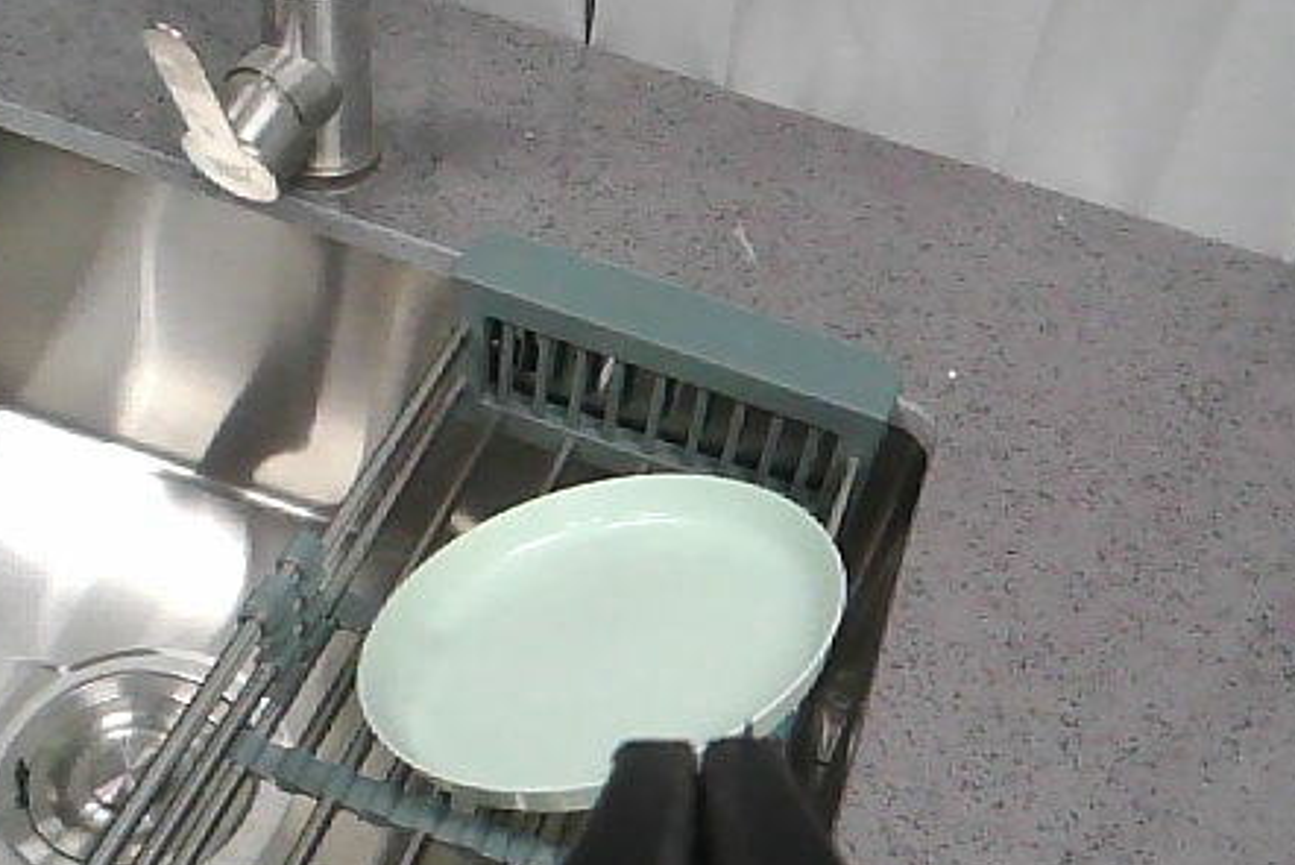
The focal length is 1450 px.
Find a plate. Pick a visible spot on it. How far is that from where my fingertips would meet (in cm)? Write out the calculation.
Where the fingertips would meet: at (704, 843), depth ≈ 12.0 cm
Plate: at (610, 614), depth ≈ 56.6 cm
Forward = object depth − fingertip depth = 56.6 − 12.0 = 44.6 cm
Right of the fingertips ≈ -3.6 cm
Down from the fingertips ≈ 2.2 cm
Distance = √(forward² + right² + down²) = √(44.6² + (-3.6)² + 2.2²) = 44.8 cm
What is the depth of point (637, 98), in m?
0.708
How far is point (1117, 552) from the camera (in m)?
0.558
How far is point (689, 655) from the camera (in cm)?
53.7
